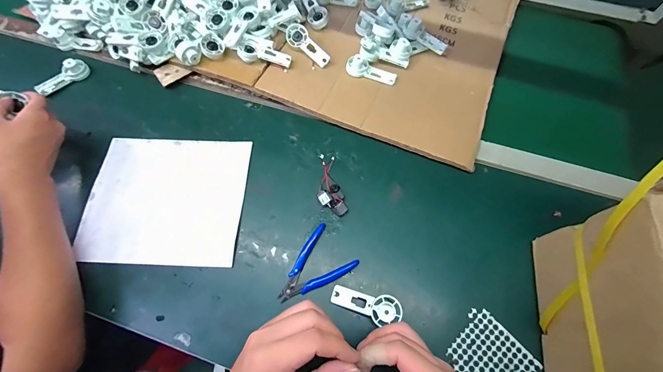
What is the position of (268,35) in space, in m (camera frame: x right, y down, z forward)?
(-0.114, -0.274, 0.533)

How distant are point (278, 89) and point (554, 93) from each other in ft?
1.61

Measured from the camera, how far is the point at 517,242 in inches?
17.17

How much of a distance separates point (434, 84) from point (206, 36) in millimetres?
417

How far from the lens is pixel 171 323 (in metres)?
0.40

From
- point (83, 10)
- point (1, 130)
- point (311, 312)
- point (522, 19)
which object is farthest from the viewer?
point (522, 19)

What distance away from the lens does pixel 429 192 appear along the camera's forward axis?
1.553 ft

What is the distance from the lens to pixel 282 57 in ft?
1.71

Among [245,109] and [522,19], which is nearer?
[245,109]

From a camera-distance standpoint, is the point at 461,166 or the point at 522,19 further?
the point at 522,19

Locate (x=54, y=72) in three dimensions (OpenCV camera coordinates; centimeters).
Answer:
(-50.4, -20.7, 53.4)

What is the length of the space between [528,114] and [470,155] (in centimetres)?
14.8

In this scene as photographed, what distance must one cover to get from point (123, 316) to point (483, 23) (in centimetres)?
82.0

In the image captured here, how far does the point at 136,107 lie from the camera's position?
1.740ft

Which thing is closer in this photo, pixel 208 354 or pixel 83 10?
pixel 208 354

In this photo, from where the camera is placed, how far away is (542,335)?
38.4 cm

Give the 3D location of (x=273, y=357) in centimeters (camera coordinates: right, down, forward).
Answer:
(-4.9, 14.5, 24.7)

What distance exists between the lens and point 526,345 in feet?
1.28

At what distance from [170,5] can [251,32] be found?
0.15 meters

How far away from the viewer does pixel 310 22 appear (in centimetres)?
56.8

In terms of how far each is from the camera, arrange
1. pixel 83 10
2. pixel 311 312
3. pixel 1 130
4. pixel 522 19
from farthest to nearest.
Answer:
pixel 522 19
pixel 83 10
pixel 1 130
pixel 311 312

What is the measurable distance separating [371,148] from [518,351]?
351 mm

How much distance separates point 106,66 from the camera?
0.56 m
